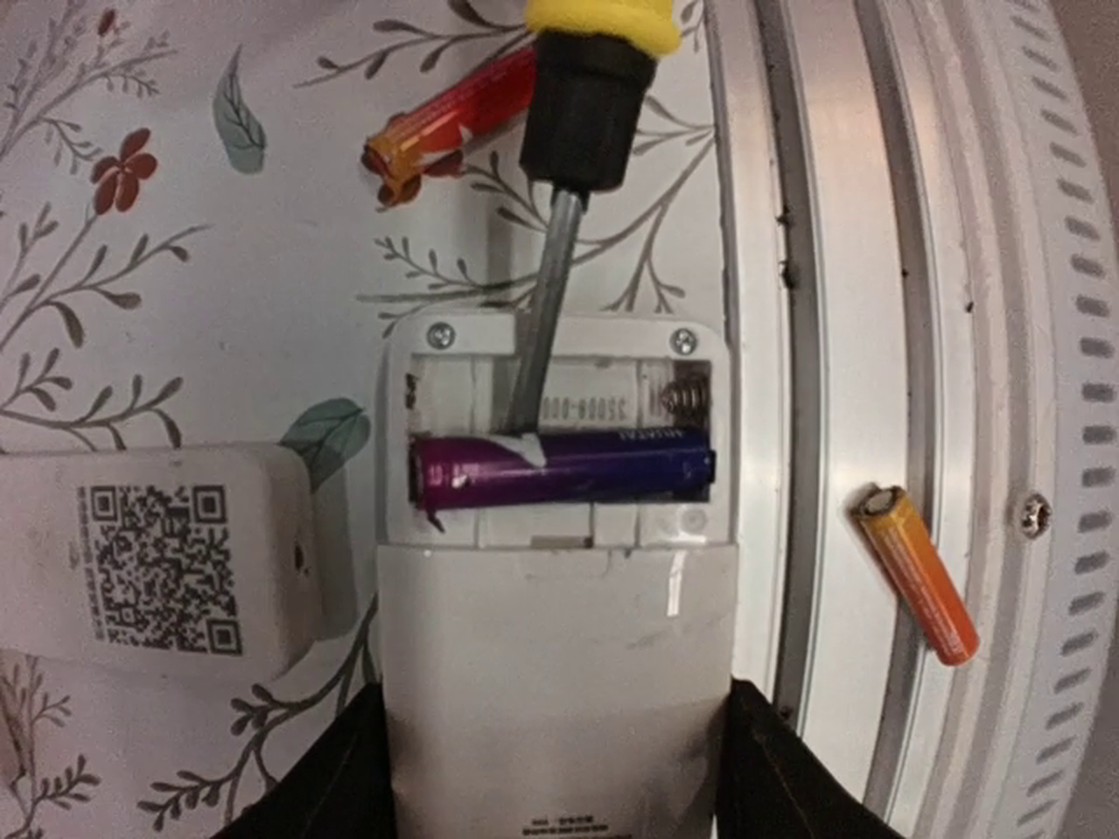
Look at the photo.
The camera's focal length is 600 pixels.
[request] In the photo, compared with the screwdriver seen at (600, 48), is the purple-blue battery seen at (460, 472) down or up?
A. down
B. up
[reply] A
[request] Would getting the screwdriver seen at (600, 48) to the orange battery seen at (887, 516) involve moving it closer to the camera or farther from the camera?
A. closer
B. farther
[reply] B
[request] Horizontal direction for moving the orange battery seen at (887, 516) to the screwdriver seen at (600, 48)? (left/right)
A. left
B. right
[reply] A
[request] Versus the orange battery seen at (887, 516), is the purple-blue battery seen at (460, 472) further right or further left in the image?
A. left
B. right
[reply] A
[request] is the screwdriver seen at (600, 48) down or up from the orange battery seen at (887, 516) in the frame
A. up
B. down
[reply] A
